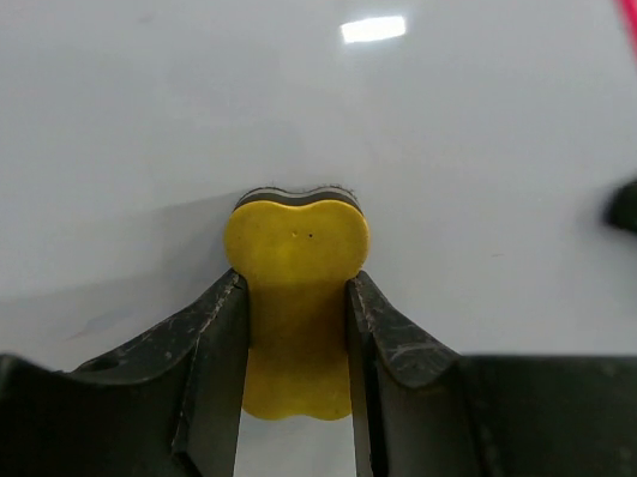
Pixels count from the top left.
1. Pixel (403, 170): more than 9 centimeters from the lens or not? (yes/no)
Yes
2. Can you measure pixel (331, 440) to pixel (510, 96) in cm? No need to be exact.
14
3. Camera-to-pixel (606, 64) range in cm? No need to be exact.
15
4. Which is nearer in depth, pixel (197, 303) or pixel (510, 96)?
pixel (197, 303)
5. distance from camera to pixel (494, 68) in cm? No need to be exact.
15
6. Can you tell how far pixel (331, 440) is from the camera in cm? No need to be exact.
18
